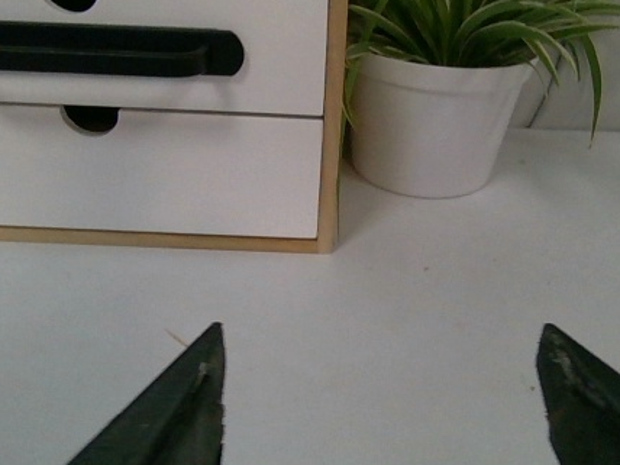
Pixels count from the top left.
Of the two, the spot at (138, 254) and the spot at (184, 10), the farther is the spot at (138, 254).
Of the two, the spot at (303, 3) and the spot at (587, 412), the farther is the spot at (303, 3).
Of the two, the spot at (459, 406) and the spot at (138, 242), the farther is the spot at (138, 242).
